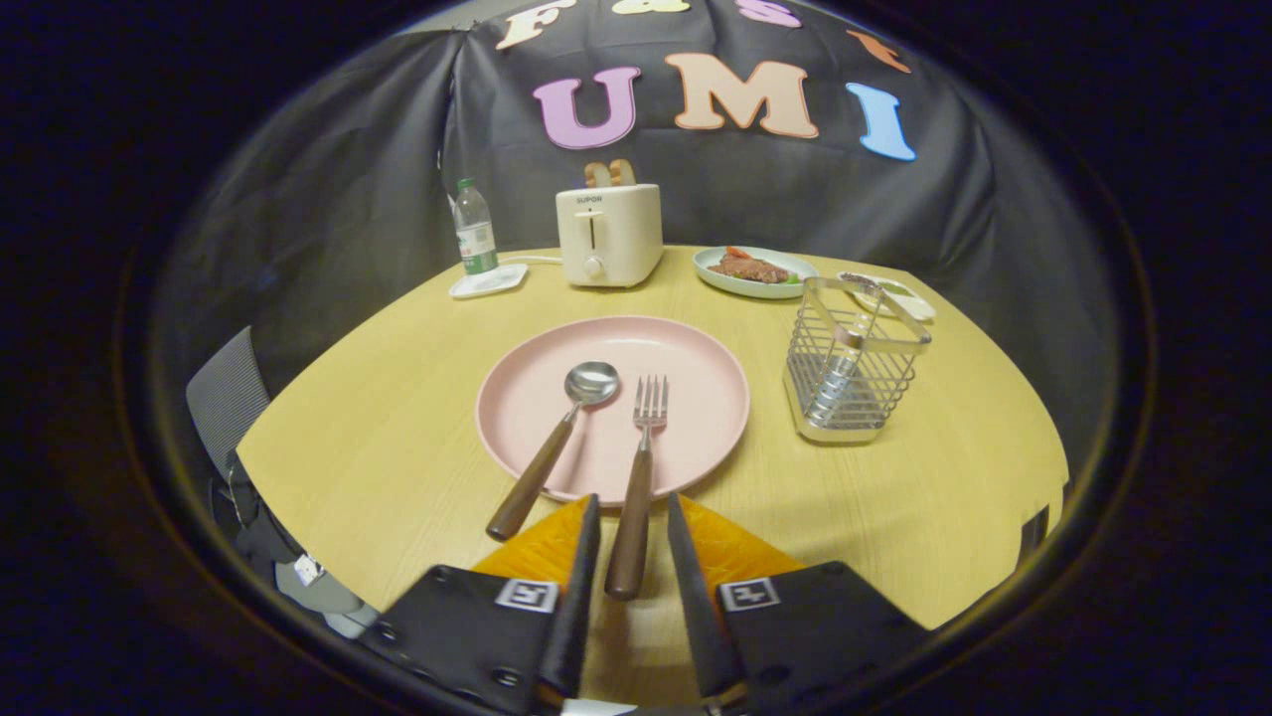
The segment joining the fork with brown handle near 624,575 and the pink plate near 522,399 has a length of 203 mm.
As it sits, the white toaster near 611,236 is 157 mm tall.
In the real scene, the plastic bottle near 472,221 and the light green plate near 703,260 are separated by 407 mm, point to point.
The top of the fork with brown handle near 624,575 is 67 mm above the table.
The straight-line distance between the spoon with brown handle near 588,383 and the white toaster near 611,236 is 265 mm.
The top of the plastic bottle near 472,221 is 211 mm above the table.
